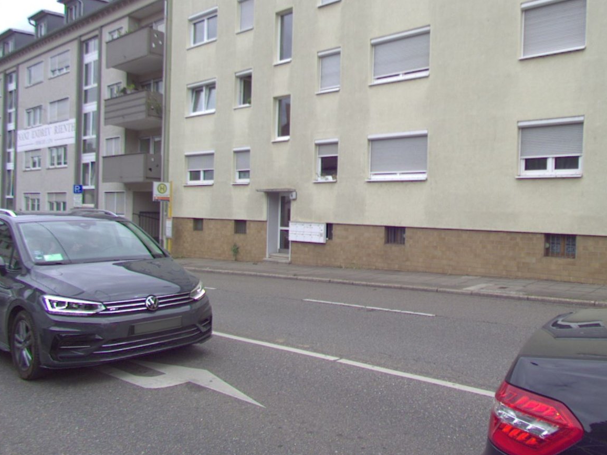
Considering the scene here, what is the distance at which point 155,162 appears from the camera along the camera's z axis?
80.9ft

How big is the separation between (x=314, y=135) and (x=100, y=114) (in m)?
16.6

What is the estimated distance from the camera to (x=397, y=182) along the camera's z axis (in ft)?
49.9

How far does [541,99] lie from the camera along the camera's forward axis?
1205 centimetres

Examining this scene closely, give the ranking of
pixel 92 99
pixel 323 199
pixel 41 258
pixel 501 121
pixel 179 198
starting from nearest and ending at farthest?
pixel 41 258, pixel 501 121, pixel 323 199, pixel 179 198, pixel 92 99

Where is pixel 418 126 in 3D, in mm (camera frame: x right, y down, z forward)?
(3301, -2804, 14674)

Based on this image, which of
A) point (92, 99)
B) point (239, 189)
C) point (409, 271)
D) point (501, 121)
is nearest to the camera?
point (501, 121)

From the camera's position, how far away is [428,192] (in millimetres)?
14435

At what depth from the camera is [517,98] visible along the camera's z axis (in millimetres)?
12483

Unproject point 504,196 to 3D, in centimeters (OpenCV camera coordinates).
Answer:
(511, -76, 1278)

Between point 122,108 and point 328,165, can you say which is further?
point 122,108

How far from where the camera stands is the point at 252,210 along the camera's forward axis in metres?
20.2

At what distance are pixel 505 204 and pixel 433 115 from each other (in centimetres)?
328

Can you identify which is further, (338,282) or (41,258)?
(338,282)

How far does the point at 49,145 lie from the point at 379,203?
86.7 feet

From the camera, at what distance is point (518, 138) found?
41.1 feet

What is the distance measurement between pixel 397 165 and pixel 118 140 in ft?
58.9

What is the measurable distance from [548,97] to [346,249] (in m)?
7.59

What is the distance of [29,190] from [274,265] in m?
25.1

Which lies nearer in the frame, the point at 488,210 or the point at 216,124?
the point at 488,210

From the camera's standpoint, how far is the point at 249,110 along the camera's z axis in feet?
66.6

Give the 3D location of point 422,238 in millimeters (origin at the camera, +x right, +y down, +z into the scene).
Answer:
(3399, 316, 14674)

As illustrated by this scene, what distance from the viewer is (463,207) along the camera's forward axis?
44.7ft
